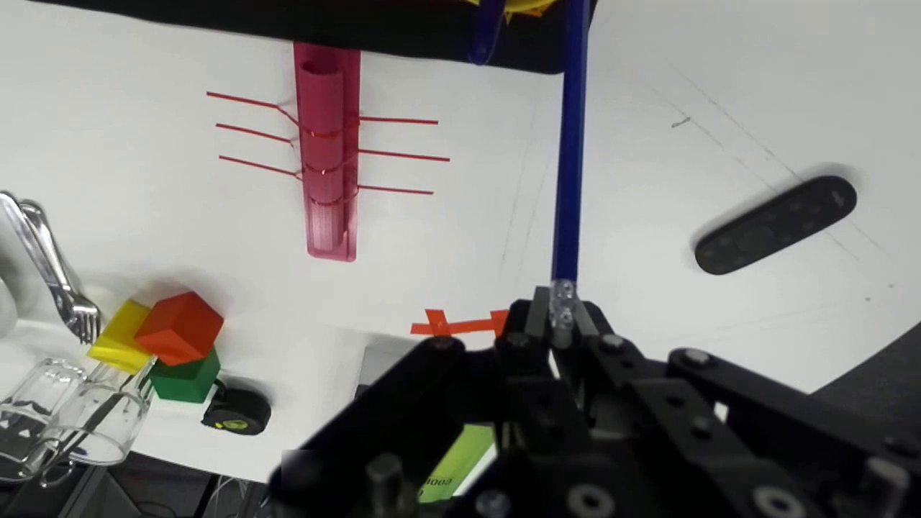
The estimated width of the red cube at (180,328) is 71 mm.
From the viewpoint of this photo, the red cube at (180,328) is 470 mm away.
